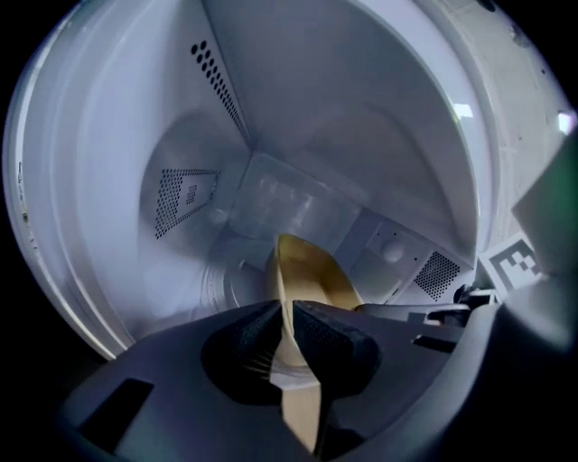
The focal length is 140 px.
Which one is more distant from the lens: pixel 328,293 or pixel 252,197?
pixel 252,197

distance from camera to the pale back wall seen at 290,203 in cm? No need to be exact. Digits only.
29

From where this photo was taken, how far away is pixel 347,285 in cm? No need to be exact. Digits only.
17

